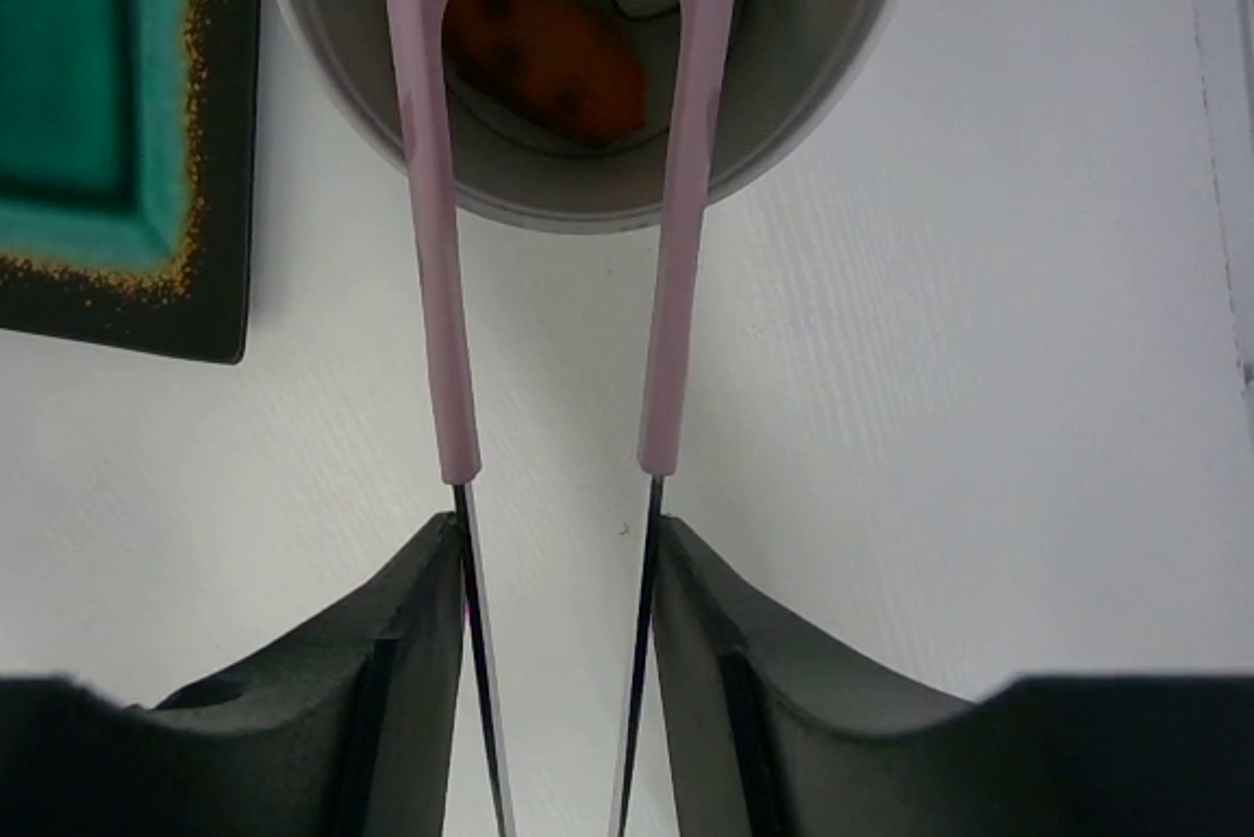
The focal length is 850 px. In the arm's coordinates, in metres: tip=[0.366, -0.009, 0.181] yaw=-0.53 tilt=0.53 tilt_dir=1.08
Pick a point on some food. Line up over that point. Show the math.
Food: pixel (522, 42)
Spot straight below the gripper: (573, 316)
Offset right in the image: about -0.013 m
Offset up in the image: about 0.090 m
Image right, in the arm's axes = (cos(yaw), sin(yaw)) = (cos(-0.53), sin(-0.53)) = (0.863, -0.506)
Image up, in the arm's axes = (-sin(yaw), cos(yaw)) = (0.506, 0.863)
Move = offset right * image right + offset up * image up = -0.013 * (0.863, -0.506) + 0.090 * (0.506, 0.863) = (0.034, 0.084) m
New position = tip + move = (0.366, -0.009) + (0.034, 0.084) = (0.400, 0.075) m
Distance to move = sqrt(0.034^2 + 0.084^2) = 0.091 m
Already lined up (within 0.02 m)? 0.091 >= 0.02, so no
